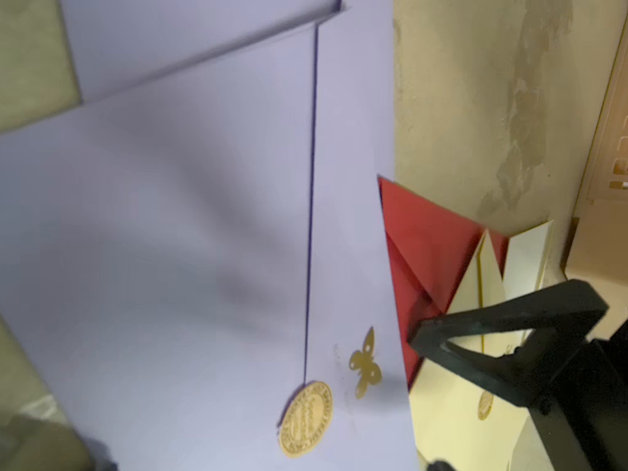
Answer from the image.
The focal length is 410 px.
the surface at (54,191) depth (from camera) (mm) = 73
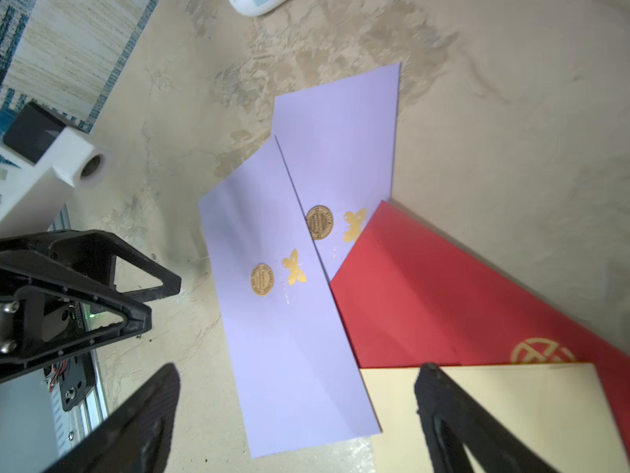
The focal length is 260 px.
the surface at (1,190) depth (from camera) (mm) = 146
